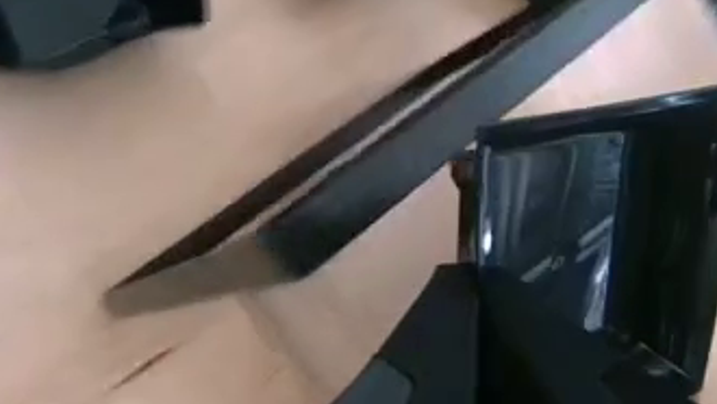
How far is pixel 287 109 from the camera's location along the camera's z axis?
1.074 feet

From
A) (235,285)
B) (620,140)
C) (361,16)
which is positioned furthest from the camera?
(361,16)

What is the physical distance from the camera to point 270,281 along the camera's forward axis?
13.5 cm

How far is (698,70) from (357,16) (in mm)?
174

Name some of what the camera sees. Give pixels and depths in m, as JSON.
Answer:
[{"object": "upright square plate", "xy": [624, 231], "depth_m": 0.127}]

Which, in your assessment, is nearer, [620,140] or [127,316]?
[620,140]

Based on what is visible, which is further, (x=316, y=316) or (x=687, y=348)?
(x=316, y=316)

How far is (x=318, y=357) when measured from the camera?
0.314 metres

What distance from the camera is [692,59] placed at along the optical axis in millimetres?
236

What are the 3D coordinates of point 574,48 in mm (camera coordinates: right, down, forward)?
(51, -36, 163)

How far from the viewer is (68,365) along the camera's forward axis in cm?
26.8

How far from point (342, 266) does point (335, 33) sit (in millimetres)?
114

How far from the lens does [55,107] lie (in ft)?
0.923

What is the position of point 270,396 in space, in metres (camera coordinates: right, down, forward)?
(-0.037, 0.081, 0.301)

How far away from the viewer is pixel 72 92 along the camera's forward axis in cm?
28.5

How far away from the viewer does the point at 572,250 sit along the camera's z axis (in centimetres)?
12.4

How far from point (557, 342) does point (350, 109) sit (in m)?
0.274

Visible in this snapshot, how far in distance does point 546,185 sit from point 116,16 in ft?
0.751
